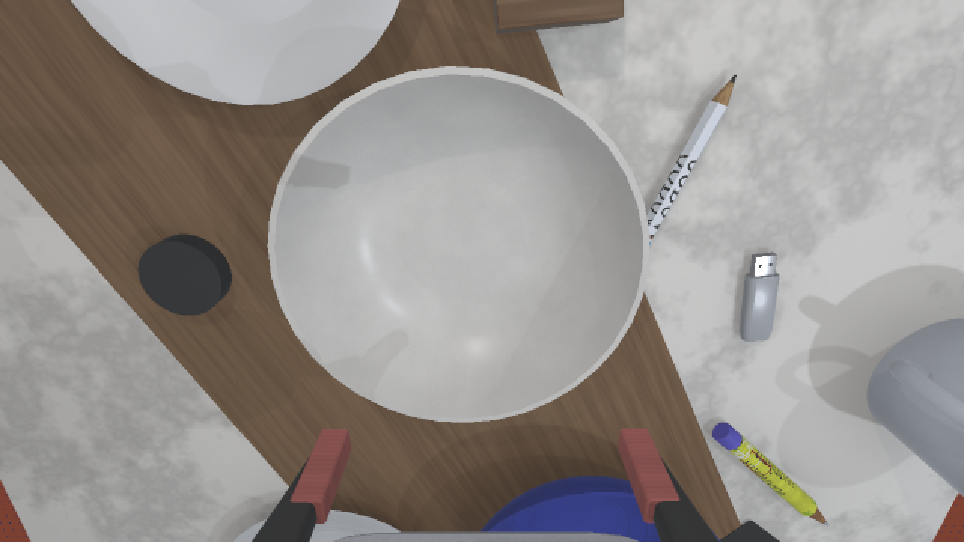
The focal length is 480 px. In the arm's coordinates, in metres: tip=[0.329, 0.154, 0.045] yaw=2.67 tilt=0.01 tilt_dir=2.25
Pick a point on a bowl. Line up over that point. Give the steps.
Bowl: at (458, 244)
Going straight down, the gripper lands at: (481, 265)
Offset right in the image ~ -0.012 m
Offset up in the image ~ 0.013 m
Image right, in the arm's axes = (cos(yaw), sin(yaw)) = (cos(2.67), sin(2.67)) = (-0.891, 0.454)
Image up, in the arm's axes = (-sin(yaw), cos(yaw)) = (-0.454, -0.891)
Move = offset right * image right + offset up * image up = -0.012 * (-0.891, 0.454) + 0.013 * (-0.454, -0.891) = (0.005, -0.017) m
New position = tip + move = (0.329, 0.154) + (0.005, -0.017) = (0.334, 0.137) m
Distance to move = sqrt(0.005**2 + (-0.017)**2) = 0.018 m
Lined up already (within 0.02 m)? 0.018 < 0.02, so yes
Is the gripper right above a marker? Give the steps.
Marker: at (767, 471)
Going straight down, the gripper lands at: (481, 265)
Offset right in the image ~ 0.189 m
Offset up in the image ~ -0.147 m
Image right, in the arm's axes = (cos(yaw), sin(yaw)) = (cos(2.67), sin(2.67)) = (-0.891, 0.454)
Image up, in the arm's axes = (-sin(yaw), cos(yaw)) = (-0.454, -0.891)
Move = offset right * image right + offset up * image up = 0.189 * (-0.891, 0.454) + (-0.147) * (-0.454, -0.891) = (-0.102, 0.217) m
New position = tip + move = (0.329, 0.154) + (-0.102, 0.217) = (0.227, 0.371) m
Distance to move = sqrt((-0.102)**2 + 0.217**2) = 0.240 m
Lined up (within 0.02 m)? 0.240 >= 0.02, so no
